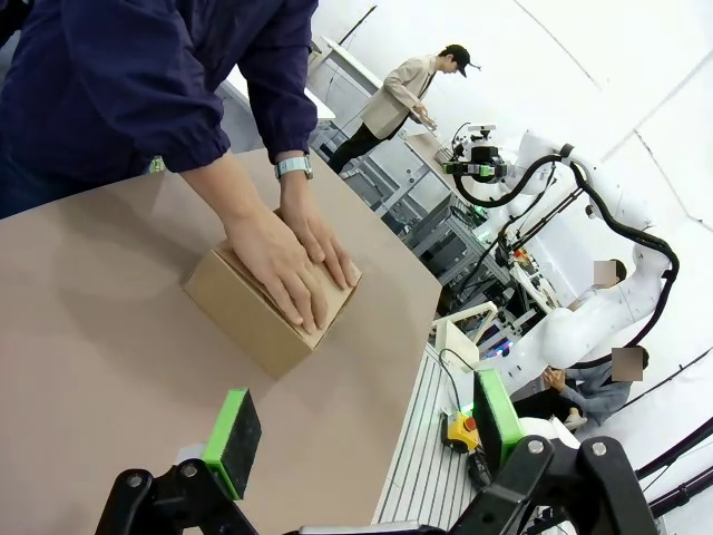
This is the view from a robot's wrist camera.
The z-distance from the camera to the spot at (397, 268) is 40.7 inches.
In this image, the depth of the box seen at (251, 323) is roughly 20.0 inches.
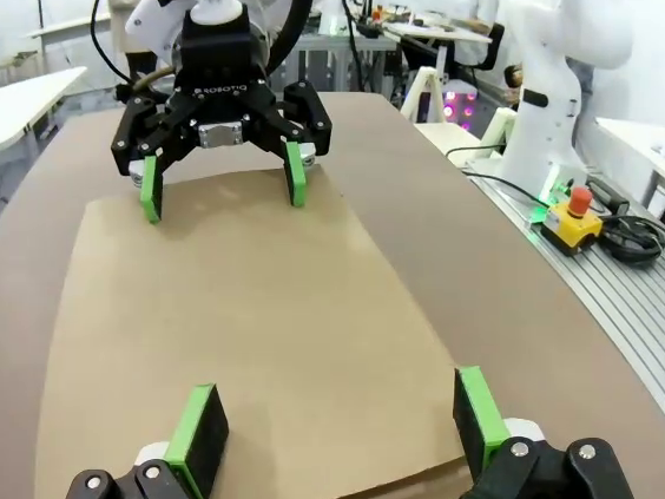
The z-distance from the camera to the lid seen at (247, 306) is 8.0 inches.
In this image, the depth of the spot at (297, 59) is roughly 88.4 inches.
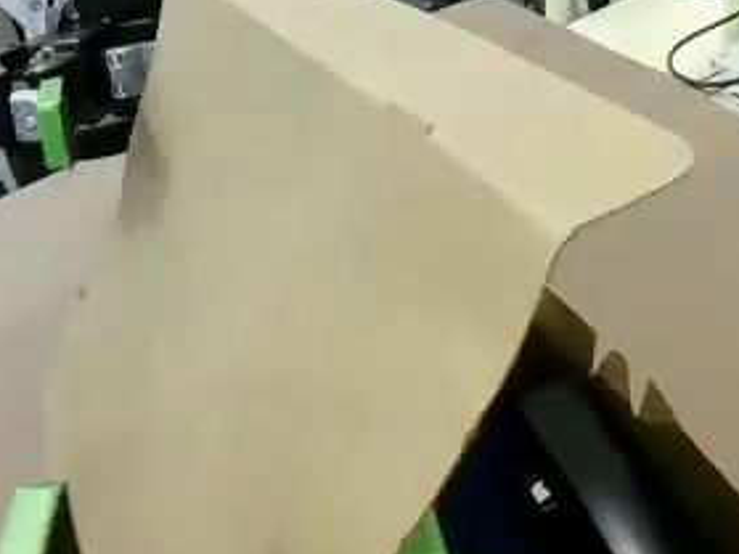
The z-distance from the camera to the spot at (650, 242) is 19.0 inches.
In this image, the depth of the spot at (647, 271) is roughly 18.2 inches.
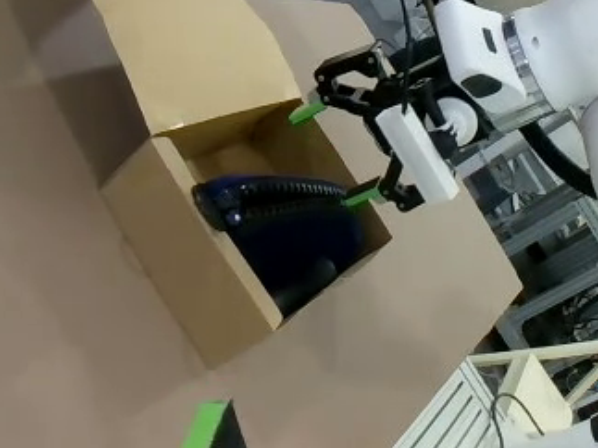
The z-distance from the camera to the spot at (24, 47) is 22.6 inches.
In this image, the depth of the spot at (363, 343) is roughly 28.6 inches.
